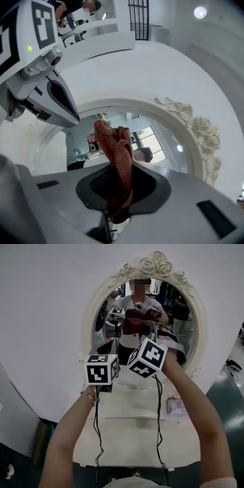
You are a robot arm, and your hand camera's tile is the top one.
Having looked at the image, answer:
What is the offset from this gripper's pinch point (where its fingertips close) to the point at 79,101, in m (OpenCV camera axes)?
(-0.142, -0.124, 0.112)

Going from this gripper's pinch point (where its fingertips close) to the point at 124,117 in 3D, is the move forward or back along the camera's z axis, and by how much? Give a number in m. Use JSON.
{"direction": "forward", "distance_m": 6.407}

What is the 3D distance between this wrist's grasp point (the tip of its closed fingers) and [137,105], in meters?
0.148

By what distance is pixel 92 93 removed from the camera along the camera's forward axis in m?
0.227

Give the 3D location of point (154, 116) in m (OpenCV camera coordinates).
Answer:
(0.096, -0.018, 0.200)

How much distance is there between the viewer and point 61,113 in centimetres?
9.2

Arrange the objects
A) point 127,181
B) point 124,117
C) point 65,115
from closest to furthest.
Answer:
point 127,181
point 65,115
point 124,117

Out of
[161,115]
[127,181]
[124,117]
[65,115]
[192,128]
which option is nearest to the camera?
[127,181]

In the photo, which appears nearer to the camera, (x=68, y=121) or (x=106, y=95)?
(x=68, y=121)

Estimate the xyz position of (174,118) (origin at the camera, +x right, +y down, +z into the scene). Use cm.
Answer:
(13.3, -1.0, 15.4)

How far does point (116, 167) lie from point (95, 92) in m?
0.232

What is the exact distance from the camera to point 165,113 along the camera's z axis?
0.167 meters

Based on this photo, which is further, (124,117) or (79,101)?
(124,117)

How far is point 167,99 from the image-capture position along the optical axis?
17.3 centimetres

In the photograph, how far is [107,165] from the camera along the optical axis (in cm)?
8.6

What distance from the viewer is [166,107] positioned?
0.165 meters

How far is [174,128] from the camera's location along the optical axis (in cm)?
16.9

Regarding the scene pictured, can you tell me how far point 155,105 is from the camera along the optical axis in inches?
6.96

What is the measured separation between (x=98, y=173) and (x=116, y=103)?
0.622ft

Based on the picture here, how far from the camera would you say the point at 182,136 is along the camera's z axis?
0.501 feet

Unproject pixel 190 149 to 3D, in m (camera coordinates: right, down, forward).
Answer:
(0.172, 0.071, 0.131)

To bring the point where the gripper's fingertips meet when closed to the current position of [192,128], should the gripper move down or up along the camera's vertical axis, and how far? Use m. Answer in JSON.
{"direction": "up", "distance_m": 0.040}

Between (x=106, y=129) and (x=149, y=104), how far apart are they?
5.44 inches

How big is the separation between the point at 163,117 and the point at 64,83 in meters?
0.245

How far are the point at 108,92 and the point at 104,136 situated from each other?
0.544ft

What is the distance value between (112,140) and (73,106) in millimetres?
105
